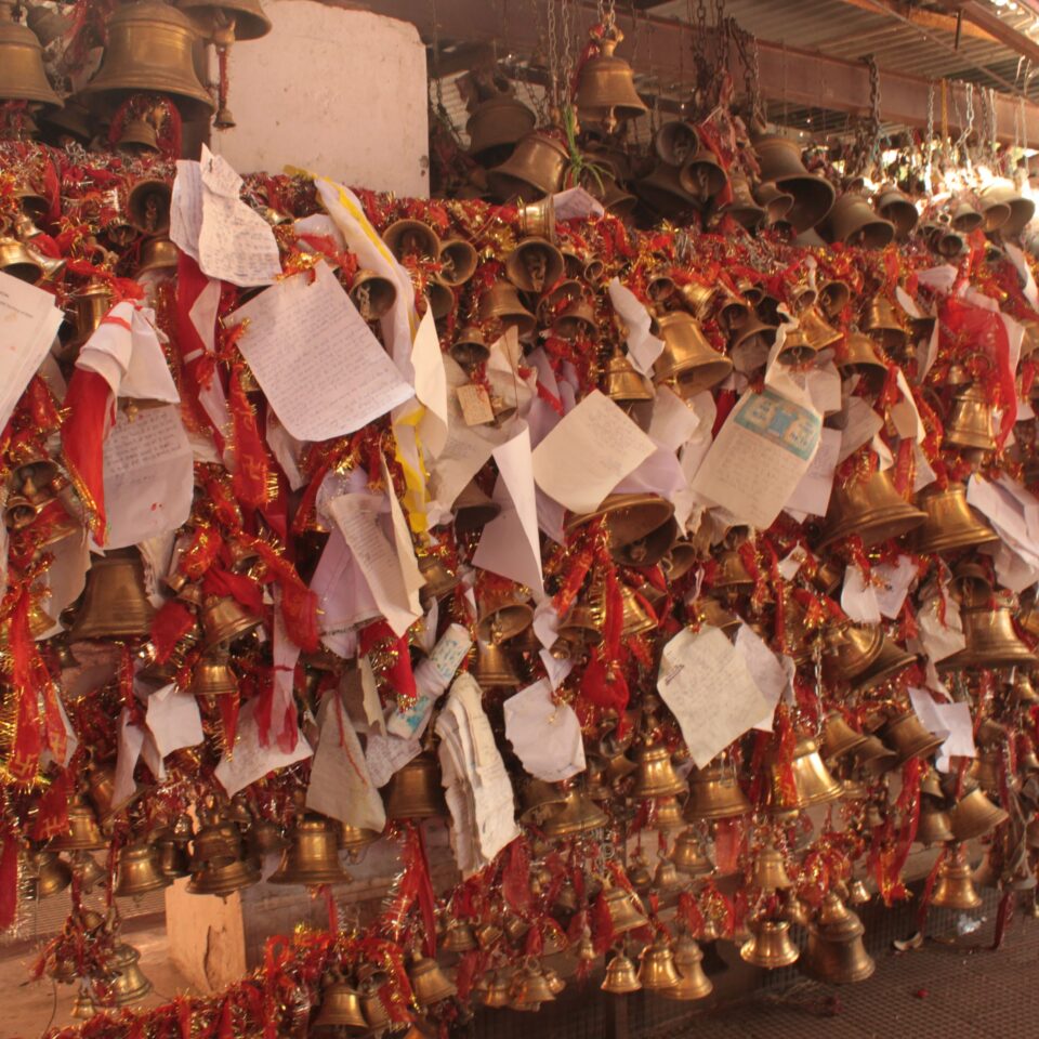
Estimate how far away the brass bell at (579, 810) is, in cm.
254.1
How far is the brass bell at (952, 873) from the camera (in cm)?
351.4
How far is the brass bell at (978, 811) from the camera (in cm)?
330.7
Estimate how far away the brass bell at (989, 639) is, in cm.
312.3
